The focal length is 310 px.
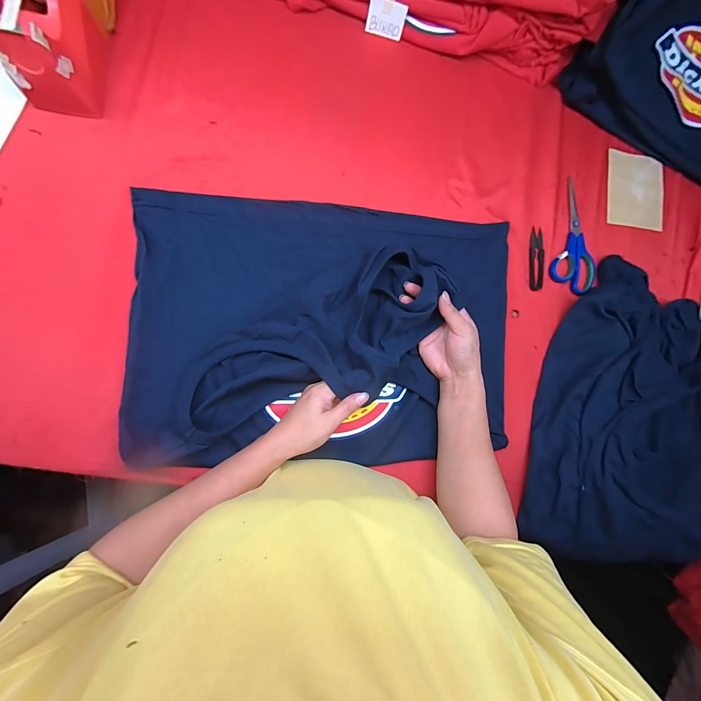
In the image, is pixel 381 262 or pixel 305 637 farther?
pixel 381 262

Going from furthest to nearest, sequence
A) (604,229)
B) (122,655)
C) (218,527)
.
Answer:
(604,229) → (218,527) → (122,655)

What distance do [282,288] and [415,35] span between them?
436 mm

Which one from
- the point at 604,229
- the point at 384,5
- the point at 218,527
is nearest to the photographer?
the point at 218,527

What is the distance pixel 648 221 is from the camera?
0.530m

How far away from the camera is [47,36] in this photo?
334 mm

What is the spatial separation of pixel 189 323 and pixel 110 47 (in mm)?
371

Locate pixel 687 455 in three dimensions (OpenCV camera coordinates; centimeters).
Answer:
(50.8, 15.8, 47.0)

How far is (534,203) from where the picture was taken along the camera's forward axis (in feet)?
1.604

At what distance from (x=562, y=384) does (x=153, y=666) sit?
526 mm

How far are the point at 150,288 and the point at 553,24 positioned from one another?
0.651m

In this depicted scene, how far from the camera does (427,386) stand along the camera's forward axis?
434mm

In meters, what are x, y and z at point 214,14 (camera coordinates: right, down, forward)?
(-0.188, -0.467, 0.433)

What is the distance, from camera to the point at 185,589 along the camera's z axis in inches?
7.54

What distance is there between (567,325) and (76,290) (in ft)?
2.187

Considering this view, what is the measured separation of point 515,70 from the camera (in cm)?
49.9

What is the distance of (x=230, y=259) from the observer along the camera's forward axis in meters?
0.415

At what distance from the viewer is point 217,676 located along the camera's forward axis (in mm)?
153

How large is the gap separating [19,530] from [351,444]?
1351mm

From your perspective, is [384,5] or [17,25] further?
[384,5]

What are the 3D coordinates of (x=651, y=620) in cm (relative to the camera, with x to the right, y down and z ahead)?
(60.2, 54.1, 62.4)

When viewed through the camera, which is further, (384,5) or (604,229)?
(604,229)

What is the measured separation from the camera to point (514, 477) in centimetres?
45.2
